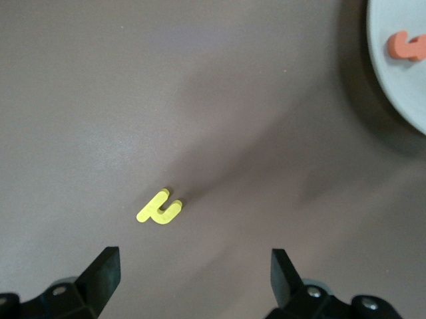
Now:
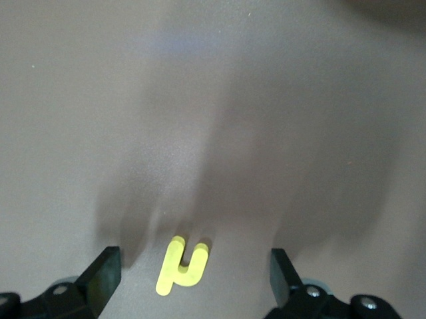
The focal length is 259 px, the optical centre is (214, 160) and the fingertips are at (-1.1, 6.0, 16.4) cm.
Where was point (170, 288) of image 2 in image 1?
[146, 219]
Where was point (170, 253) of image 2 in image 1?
[157, 198]
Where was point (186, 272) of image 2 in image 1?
[161, 214]
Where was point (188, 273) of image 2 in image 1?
[162, 215]
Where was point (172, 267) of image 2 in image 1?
[154, 207]
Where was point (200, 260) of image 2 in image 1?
[174, 210]
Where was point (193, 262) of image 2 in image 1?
[169, 210]
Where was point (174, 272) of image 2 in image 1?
[154, 210]
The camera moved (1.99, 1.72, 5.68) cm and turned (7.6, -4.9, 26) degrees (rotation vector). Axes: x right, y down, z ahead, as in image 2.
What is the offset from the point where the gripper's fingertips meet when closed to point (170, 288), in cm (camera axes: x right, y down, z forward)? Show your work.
In image 1: (146, 219)
Lens distortion: small
With the camera's turn undone = (146, 219) rotated by (-7.6, 4.9, -26) degrees = (207, 274)
Disparity in x = 207 - 170 = 37 px
Pixels from centre = 207 - 214 = -7 px
Depth = (focal length * move right - pixels from centre * move ahead) / disparity = (259 * 1.99 - (-7) * 5.68) / 37 = (515.41 - (-39.76)) / 37 = 555.17 / 37 = 15.0 cm
Right of the camera = (x - centre x) * depth / focal length = (170 - 214) * 15.0 / 259 = -2.5 cm
Down from the camera = (y - centre y) * depth / focal length = (288 - 160) * 15.0 / 259 = 7.4 cm
From the fingertips = (right, down, depth) - fingertips = (-2.5, 7.4, 15.0) - (-1.1, 6.0, 16.4) = (-1.4, 1.4, -1.4) cm
Between the fingers? maybe
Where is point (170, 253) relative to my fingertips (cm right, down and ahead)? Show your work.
In image 1: (157, 198)
Lens distortion: small
With the camera's turn undone = (157, 198) rotated by (-7.6, 4.9, -26) degrees = (208, 249)
Disparity in x = 208 - 170 = 38 px
Pixels from centre = 208 - 214 = -6 px
Depth = (focal length * move right - pixels from centre * move ahead) / disparity = (259 * 1.99 - (-6) * 5.68) / 38 = (515.41 - (-34.08)) / 38 = 549.49 / 38 = 14.5 cm
Right of the camera = (x - centre x) * depth / focal length = (170 - 214) * 14.5 / 259 = -2.5 cm
Down from the camera = (y - centre y) * depth / focal length = (253 - 160) * 14.5 / 259 = 5.2 cm
From the fingertips = (right, down, depth) - fingertips = (-2.5, 5.2, 14.5) - (-1.1, 6.0, 16.4) = (-1.4, -0.8, -1.9) cm
Between the fingers? yes
